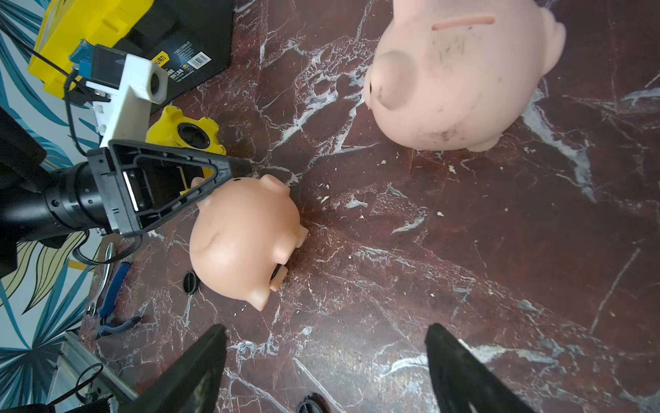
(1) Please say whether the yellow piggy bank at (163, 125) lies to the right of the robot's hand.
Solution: Nope.
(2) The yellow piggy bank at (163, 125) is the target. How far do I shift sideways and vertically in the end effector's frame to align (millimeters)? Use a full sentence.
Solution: To line the gripper up with the yellow piggy bank at (163, 125) in its own frame, it should move 217 millimetres to the left and 36 millimetres up.
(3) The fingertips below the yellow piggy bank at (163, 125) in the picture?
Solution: Yep.
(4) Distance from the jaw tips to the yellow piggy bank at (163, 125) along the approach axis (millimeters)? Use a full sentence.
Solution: Moving straight along its axis, the tool tip reaches the level of the yellow piggy bank at (163, 125) after 255 millimetres.
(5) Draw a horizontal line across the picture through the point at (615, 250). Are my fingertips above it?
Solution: Nope.
